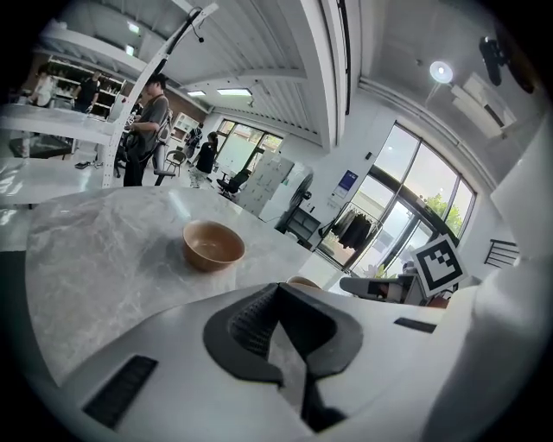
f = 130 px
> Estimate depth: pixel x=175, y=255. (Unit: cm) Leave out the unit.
19.5
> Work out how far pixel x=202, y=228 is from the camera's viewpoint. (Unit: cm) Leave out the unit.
25.0
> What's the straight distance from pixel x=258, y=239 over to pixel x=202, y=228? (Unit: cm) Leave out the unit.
21.3
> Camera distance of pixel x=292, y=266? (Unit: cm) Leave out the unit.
39.8
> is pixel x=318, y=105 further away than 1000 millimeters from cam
Yes.
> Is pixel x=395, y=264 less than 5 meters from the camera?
Yes.
